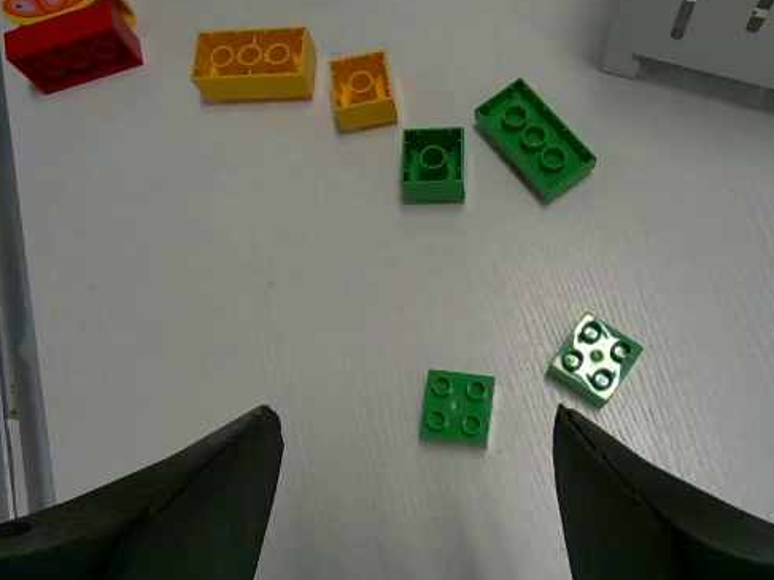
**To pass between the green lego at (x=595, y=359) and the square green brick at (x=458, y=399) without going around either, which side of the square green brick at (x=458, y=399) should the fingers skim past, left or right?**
right

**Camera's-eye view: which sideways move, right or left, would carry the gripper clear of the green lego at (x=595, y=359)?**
left

